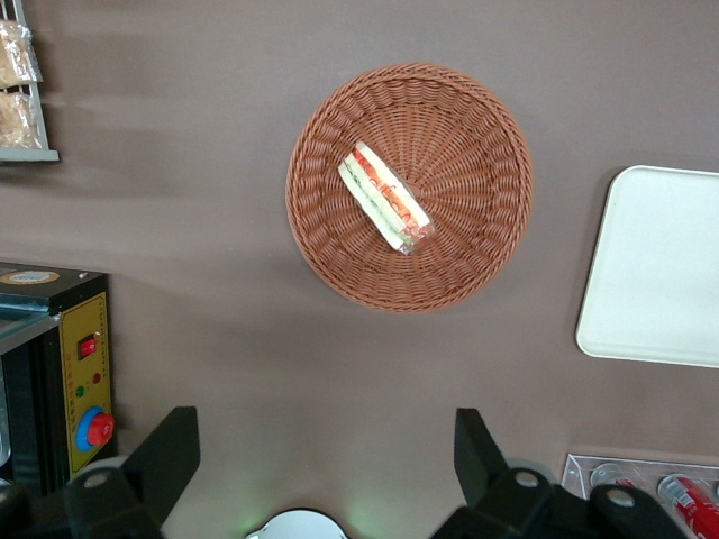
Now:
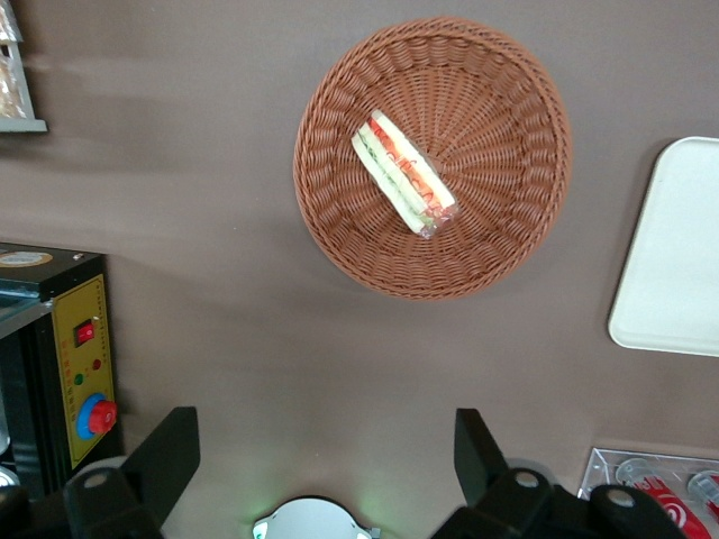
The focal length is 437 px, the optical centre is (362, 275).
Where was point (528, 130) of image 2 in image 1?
[495, 159]
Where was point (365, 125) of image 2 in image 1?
[350, 155]
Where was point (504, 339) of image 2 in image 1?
[482, 350]
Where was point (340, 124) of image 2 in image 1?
[328, 154]
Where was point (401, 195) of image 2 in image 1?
[382, 217]
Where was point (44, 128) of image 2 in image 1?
[56, 158]
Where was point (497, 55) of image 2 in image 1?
[465, 95]
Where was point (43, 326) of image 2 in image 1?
[50, 338]
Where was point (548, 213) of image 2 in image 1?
[515, 233]
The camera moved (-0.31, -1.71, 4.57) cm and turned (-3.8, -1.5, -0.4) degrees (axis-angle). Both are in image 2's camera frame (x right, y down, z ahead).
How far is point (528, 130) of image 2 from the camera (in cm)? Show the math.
In image 1: (495, 159)
Lens distortion: small
Without the rotation = (495, 159) rotated by (3.8, 1.5, 0.4) degrees = (511, 127)
Shift in x = 511 - 528 = -17 px
Pixels from centre = 511 - 362 = 149 px
Depth = (focal length · move right - pixels from centre · move ahead) / shift = (437 · (-0.31) - 149 · 4.57) / (-17) = (-135.47 - 680.93) / (-17) = -816.4 / (-17) = 48.0 cm
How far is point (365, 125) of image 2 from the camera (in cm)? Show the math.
In image 1: (350, 155)
Lens distortion: small
Without the rotation = (350, 155) rotated by (3.8, 1.5, 0.4) degrees = (362, 123)
Shift in x = 362 - 365 = -3 px, too small to triangulate
Depth by eye ≈ 47.9 cm
